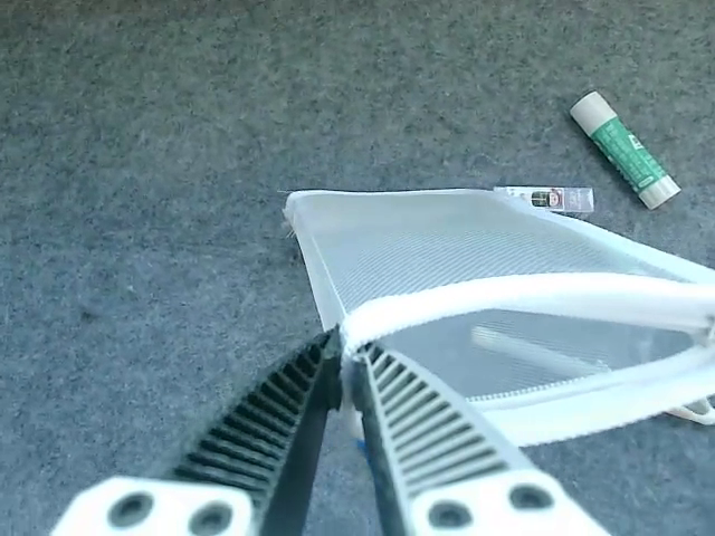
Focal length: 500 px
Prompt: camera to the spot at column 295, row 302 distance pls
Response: about 34.2 centimetres

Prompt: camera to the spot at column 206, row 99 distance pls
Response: about 40.0 centimetres

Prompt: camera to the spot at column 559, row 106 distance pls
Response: about 37.6 centimetres

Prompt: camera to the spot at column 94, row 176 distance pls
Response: about 38.4 centimetres

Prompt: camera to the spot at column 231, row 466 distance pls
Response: about 8.7 centimetres

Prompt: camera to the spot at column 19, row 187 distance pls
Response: about 38.5 centimetres

